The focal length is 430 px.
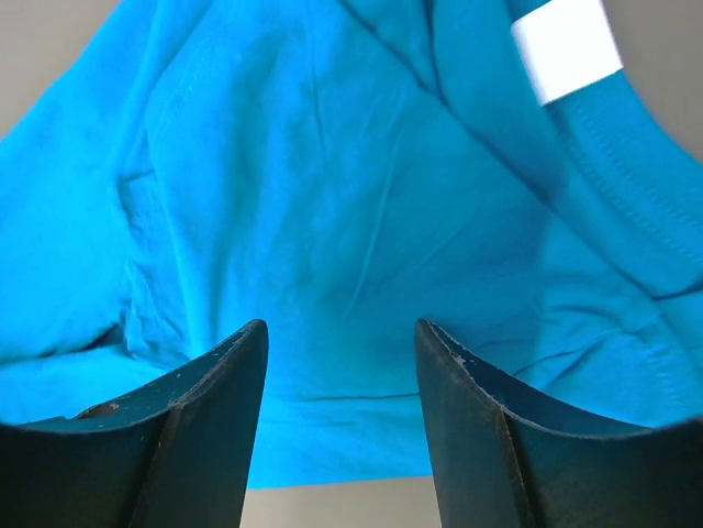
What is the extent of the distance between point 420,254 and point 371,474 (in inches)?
4.09

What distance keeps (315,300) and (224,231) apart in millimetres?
46

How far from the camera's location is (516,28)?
0.126 meters

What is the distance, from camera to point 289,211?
0.164 meters

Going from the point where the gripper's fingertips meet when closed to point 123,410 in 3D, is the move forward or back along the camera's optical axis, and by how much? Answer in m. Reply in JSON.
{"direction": "back", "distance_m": 0.077}

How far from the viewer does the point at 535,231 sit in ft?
0.448

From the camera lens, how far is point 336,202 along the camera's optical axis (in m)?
0.157

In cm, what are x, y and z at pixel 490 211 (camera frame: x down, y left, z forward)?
(-1.8, -4.5, 13.9)

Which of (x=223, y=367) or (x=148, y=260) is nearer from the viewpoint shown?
(x=223, y=367)

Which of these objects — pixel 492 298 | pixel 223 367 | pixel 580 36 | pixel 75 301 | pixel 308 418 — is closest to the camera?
pixel 223 367

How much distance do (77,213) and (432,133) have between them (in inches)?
6.80

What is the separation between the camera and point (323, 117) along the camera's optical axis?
0.152 m

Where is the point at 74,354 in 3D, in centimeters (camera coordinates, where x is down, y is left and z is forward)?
(4.7, 15.0, 23.1)

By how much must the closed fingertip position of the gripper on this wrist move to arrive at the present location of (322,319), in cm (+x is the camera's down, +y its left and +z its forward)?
(0.0, 0.8, 2.1)

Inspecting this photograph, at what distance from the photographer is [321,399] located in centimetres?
17.8

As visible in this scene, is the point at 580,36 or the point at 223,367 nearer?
the point at 223,367

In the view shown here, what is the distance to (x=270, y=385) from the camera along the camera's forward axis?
185mm

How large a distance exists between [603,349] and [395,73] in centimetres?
11.3

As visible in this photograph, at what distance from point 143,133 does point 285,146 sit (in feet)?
0.213

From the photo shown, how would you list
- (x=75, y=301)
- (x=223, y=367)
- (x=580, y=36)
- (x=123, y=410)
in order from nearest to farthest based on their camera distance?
(x=123, y=410), (x=223, y=367), (x=580, y=36), (x=75, y=301)

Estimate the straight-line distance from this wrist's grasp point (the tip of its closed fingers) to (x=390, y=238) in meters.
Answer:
0.035

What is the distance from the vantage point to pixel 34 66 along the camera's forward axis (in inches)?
7.90

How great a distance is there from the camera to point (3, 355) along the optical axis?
0.266m

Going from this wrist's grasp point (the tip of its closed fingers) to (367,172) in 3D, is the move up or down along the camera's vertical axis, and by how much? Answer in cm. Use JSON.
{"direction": "up", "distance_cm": 5.4}

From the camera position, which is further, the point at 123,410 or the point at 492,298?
the point at 492,298

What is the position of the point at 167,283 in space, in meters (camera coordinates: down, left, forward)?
(0.007, 0.083, 0.194)

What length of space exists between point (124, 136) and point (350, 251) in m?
0.110
